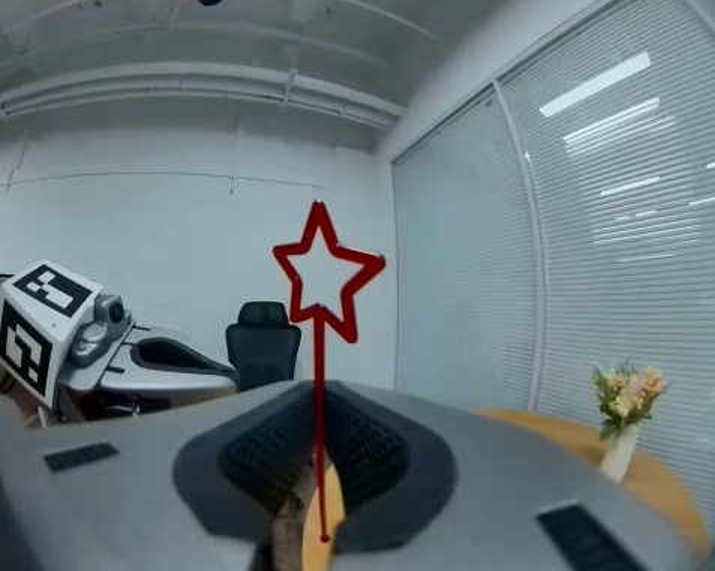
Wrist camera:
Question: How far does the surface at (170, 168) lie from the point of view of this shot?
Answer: about 1339 millimeters

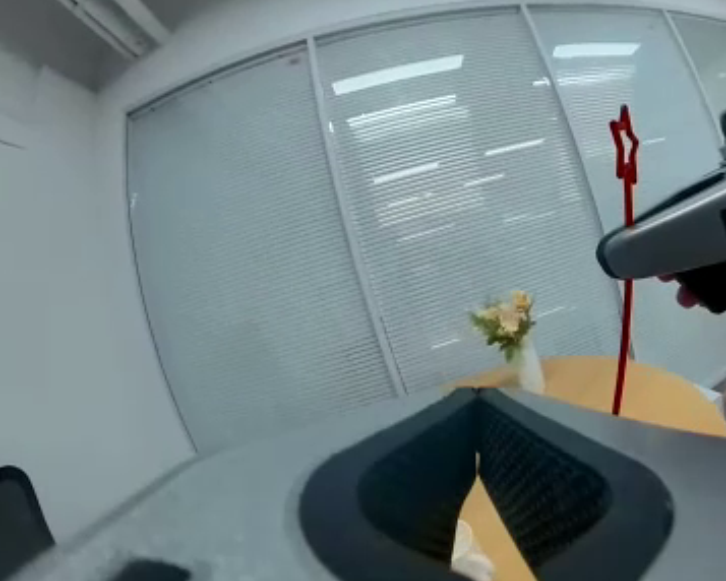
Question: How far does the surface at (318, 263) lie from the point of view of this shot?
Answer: about 1342 millimeters

